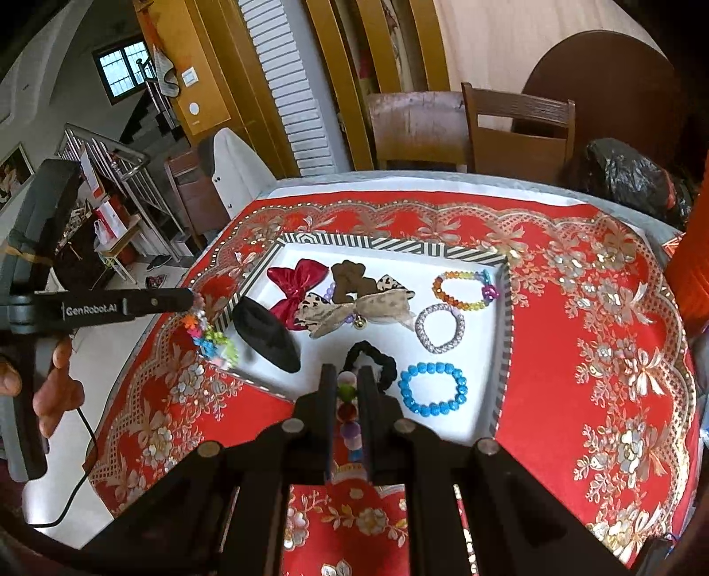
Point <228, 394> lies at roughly 11.6 inches from the camera.
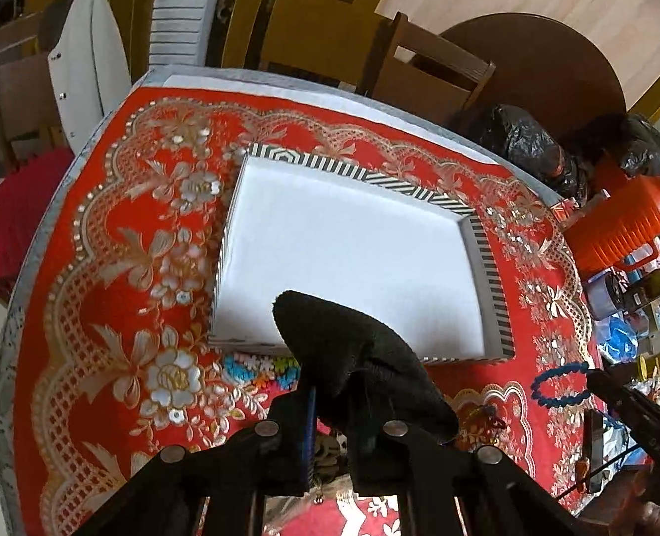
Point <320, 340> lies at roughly 4.6 inches from the camera.
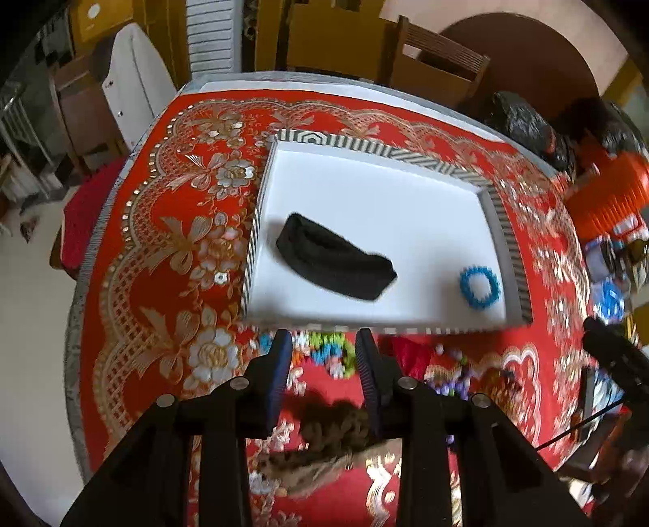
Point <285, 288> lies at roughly 9.0 inches from the camera.
